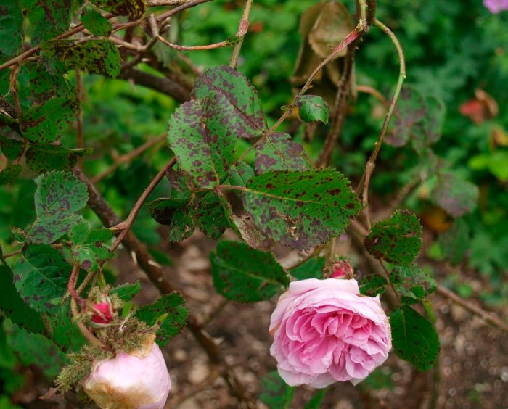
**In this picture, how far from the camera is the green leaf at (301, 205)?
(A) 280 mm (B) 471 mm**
B

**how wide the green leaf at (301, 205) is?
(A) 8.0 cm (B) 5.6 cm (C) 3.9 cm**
C

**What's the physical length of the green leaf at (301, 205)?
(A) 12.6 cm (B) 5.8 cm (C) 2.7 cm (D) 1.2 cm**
B

